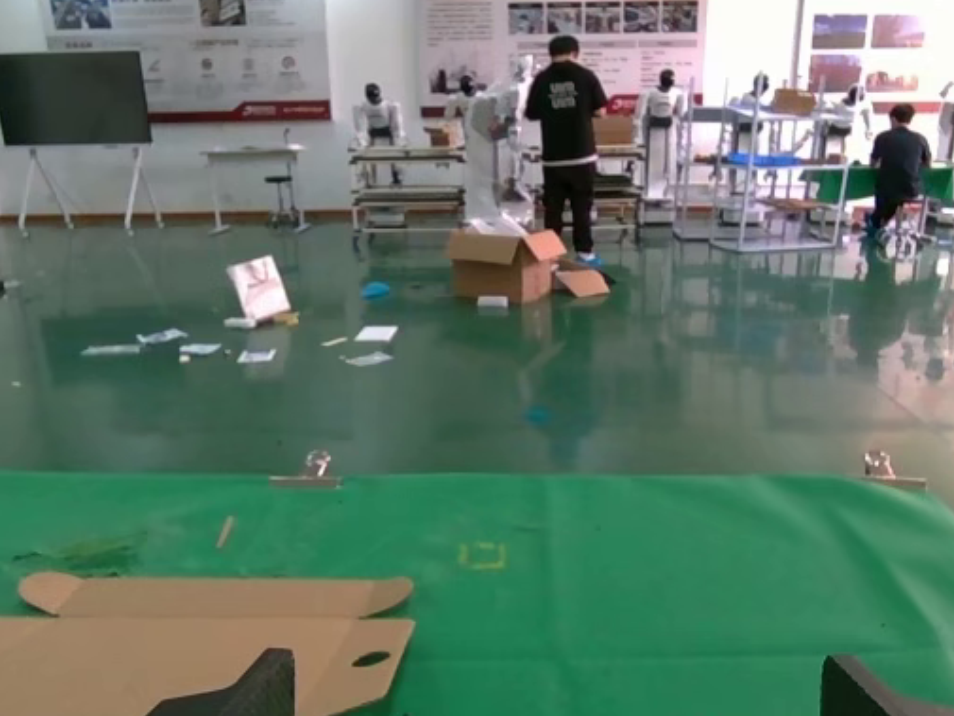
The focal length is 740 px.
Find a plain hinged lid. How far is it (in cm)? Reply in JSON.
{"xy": [53, 594], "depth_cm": 57.2}
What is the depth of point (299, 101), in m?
7.091
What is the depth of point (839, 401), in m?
3.383
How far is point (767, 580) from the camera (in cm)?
59.4
